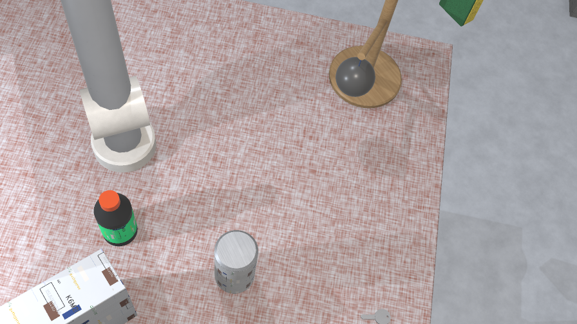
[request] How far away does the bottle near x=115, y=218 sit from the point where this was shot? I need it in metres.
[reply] 0.991 meters
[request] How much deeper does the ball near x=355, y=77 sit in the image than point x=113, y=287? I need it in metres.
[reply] 0.162 meters
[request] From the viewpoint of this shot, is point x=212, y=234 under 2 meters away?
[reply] Yes
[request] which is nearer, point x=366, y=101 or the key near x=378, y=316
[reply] The key near x=378, y=316
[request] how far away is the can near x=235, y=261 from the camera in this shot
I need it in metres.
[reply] 0.954 meters
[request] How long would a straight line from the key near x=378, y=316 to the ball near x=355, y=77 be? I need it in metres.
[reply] 0.394 meters
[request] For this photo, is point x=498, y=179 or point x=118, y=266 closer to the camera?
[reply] Point x=118, y=266
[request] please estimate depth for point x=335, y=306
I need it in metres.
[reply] 1.062 meters
